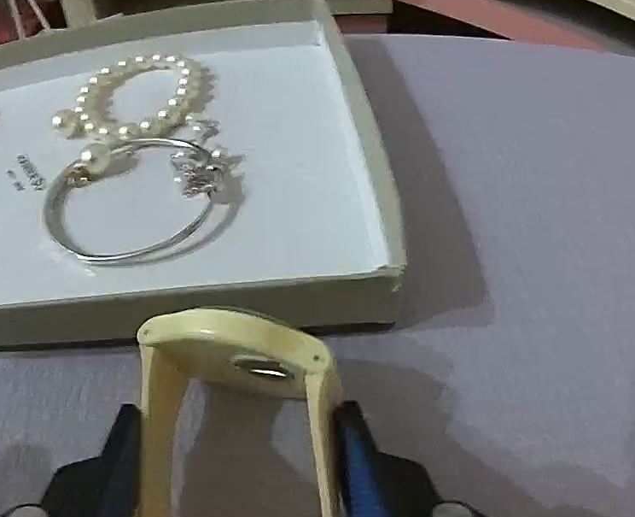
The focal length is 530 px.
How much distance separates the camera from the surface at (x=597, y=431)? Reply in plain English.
The camera sees the surface at (x=597, y=431) at a depth of 13.1 centimeters.
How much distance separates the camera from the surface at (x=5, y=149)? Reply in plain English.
The camera sees the surface at (x=5, y=149) at a depth of 21.9 centimeters.
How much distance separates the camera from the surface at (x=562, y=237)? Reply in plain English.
The camera sees the surface at (x=562, y=237) at a depth of 18.0 centimeters.
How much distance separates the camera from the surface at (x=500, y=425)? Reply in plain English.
The camera sees the surface at (x=500, y=425) at a depth of 13.4 centimeters.
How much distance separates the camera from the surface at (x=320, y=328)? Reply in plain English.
The camera sees the surface at (x=320, y=328) at a depth of 15.4 centimeters.
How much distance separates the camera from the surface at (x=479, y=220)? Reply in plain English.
The camera sees the surface at (x=479, y=220) at a depth of 18.5 centimeters.
